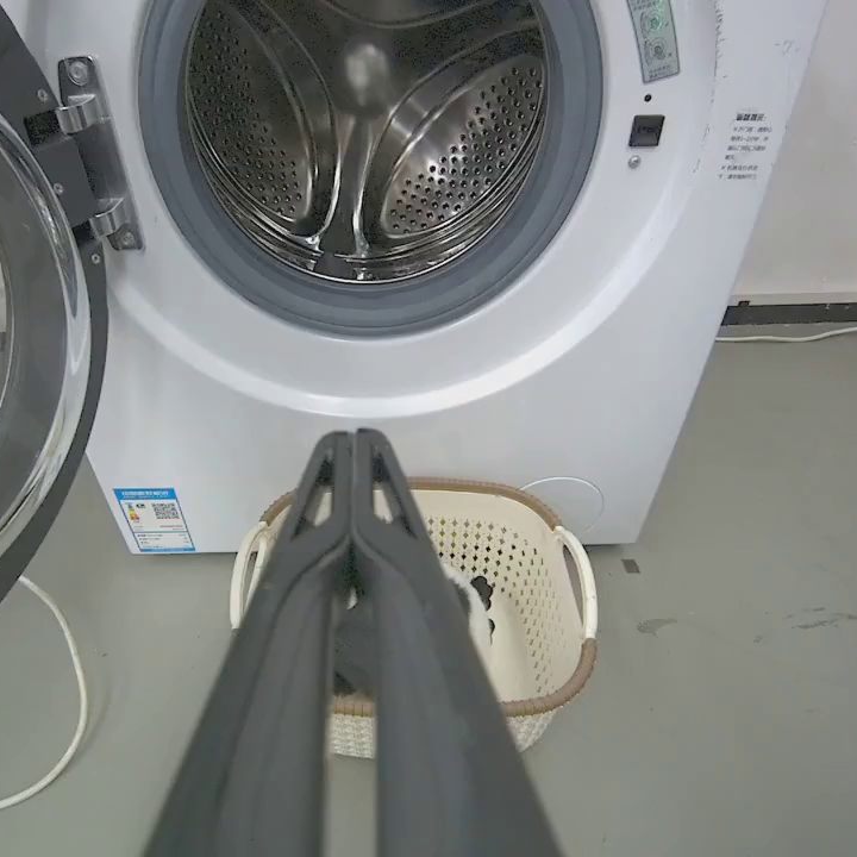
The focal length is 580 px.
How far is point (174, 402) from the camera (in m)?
0.551
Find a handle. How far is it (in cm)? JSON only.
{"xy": [565, 537], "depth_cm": 52.7}
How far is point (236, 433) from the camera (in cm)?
57.5
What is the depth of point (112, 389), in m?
0.542
